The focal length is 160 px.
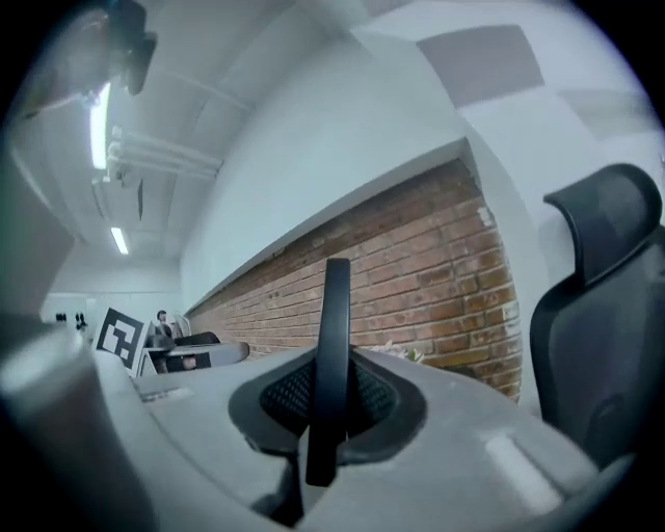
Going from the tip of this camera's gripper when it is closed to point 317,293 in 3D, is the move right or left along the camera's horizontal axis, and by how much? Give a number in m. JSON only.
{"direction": "left", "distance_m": 0.068}

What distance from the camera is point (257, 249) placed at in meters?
0.82

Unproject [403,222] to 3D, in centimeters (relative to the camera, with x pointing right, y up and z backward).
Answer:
(25.8, 15.8, -53.4)

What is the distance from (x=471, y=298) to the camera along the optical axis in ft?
1.31

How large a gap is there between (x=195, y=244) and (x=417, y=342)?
275.4 centimetres

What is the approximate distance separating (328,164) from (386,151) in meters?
0.23

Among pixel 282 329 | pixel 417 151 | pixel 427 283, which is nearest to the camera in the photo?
pixel 417 151

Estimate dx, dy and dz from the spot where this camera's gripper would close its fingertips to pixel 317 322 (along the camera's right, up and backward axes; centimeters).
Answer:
(-6.9, -22.4, -63.4)

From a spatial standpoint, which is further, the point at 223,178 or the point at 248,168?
the point at 223,178

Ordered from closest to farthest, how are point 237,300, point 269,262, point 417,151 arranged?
point 417,151 → point 269,262 → point 237,300

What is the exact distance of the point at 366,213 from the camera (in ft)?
2.02

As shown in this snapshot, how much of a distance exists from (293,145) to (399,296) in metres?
0.88

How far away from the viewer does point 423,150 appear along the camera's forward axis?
1.200ft

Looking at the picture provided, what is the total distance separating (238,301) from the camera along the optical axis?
1.24 m

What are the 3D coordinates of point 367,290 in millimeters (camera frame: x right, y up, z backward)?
(136, -96, -607)

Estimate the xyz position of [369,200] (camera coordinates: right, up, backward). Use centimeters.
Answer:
(15.0, 27.3, -60.8)

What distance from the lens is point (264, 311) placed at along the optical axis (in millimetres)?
996

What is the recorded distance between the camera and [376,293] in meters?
0.58

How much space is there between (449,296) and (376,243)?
0.32 meters

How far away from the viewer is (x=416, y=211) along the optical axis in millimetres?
508

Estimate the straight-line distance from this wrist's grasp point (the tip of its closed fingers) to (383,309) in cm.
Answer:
51.1

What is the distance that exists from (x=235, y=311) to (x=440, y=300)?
152.5cm

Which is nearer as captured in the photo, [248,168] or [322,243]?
[322,243]

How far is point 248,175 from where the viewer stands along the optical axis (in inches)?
37.45

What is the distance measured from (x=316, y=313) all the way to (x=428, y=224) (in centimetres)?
61.4

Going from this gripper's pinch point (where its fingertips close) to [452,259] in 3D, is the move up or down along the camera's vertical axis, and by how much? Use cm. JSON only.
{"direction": "up", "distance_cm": 7.6}

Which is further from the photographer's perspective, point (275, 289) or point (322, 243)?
point (275, 289)
